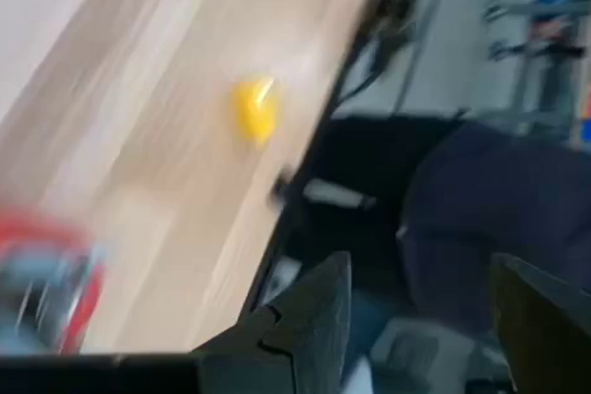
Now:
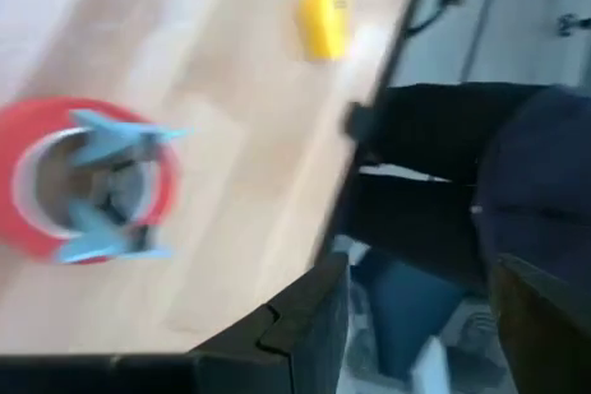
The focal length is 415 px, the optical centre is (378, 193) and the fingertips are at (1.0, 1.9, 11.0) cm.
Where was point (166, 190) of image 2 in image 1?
[93, 298]
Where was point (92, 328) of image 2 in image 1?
out of view
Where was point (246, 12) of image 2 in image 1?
[179, 107]
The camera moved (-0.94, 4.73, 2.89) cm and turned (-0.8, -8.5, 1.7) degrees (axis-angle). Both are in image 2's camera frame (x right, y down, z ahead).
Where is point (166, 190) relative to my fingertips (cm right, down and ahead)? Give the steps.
Match in image 1: (93, 298)
Lens distortion: small
Corrected for the turn = (93, 298) rotated by (0.8, 8.5, -1.7) degrees = (179, 290)
Shift in y = 290 - 190 = 100 px
Pixels from centre = 290 - 193 = 97 px
Depth = (focal length * move down - pixels from centre * move ahead) / shift = (415 * 4.73 - 97 * 2.89) / 100 = (1962.95 - 280.33) / 100 = 1682.62 / 100 = 16.8 cm
Right of the camera = (x - centre x) * depth / focal length = (166 - 378) * 16.8 / 415 = -8.6 cm
Down from the camera = (y - centre y) * depth / focal length = (190 - 193) * 16.8 / 415 = -0.1 cm
From the fingertips = (right, down, depth) - fingertips = (-8.6, -0.1, 16.8) - (1.0, 1.9, 11.0) = (-9.6, -2.0, 5.8) cm
Between the fingers? no
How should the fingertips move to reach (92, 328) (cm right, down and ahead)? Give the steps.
Match in image 1: out of view, so can't triangulate
Depth ~ 17.4 cm
Right of the camera ~ -12.2 cm
Down from the camera ~ 5.7 cm
From the fingertips = (right, down, depth) - fingertips = (-12.2, 5.7, 17.4) - (1.0, 1.9, 11.0) = (-13.2, 3.8, 6.4) cm
Between the fingers? no
